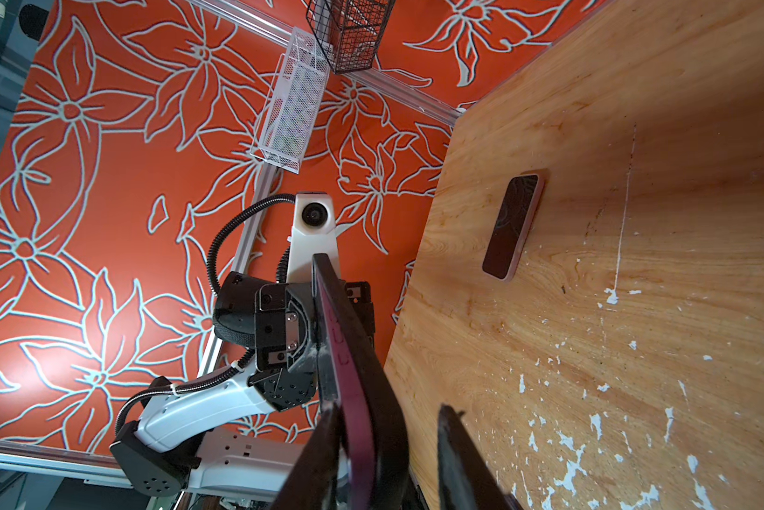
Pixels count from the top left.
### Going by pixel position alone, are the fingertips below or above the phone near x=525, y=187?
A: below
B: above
A

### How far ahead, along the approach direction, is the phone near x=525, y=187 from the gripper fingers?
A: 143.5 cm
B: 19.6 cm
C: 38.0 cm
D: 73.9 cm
C

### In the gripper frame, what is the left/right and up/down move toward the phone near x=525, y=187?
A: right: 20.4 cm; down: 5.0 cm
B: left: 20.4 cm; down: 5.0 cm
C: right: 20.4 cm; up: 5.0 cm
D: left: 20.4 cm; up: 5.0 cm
A

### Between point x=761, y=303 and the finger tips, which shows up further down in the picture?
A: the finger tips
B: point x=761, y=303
A

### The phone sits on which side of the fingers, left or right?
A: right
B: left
A

